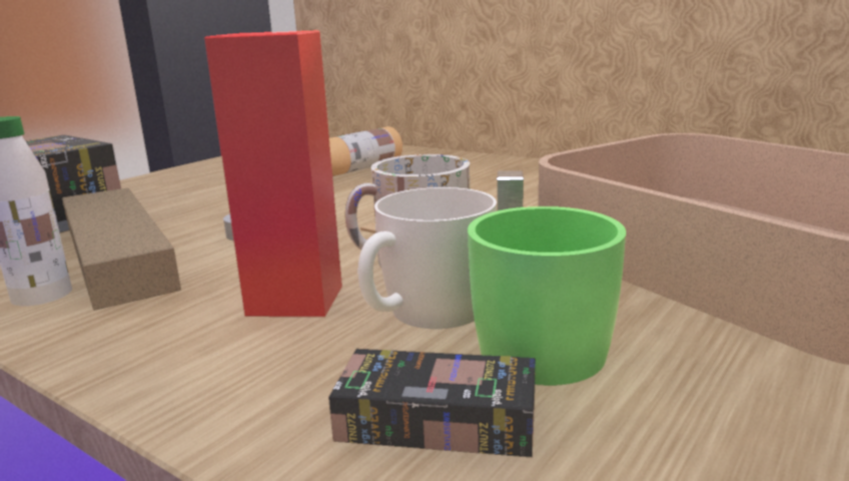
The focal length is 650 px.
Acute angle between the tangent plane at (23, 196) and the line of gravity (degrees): 1
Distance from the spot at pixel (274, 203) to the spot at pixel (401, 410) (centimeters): 19.2
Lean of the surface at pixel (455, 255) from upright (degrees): 2
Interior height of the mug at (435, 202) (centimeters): 7.4
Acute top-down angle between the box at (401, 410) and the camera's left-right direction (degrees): 10
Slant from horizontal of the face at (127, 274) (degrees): 90
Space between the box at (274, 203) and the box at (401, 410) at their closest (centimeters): 10.5
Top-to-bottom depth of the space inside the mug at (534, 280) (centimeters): 8.0
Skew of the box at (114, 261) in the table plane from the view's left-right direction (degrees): 59
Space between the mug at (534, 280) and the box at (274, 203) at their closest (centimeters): 11.4
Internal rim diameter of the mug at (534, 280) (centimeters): 8.3
